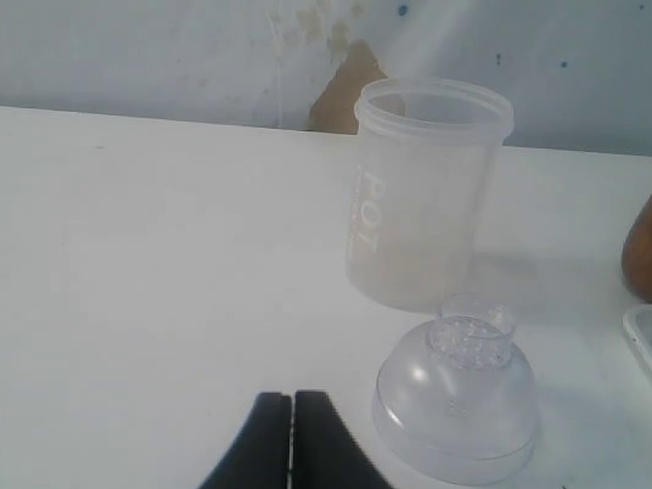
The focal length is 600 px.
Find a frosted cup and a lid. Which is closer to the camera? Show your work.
Frosted cup: at (428, 195), depth ≈ 37.4 cm
Lid: at (456, 403), depth ≈ 29.9 cm
Depths: 29.9 < 37.4
Answer: lid
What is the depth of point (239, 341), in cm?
39.2
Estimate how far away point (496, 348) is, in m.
0.302
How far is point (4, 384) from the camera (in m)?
0.351
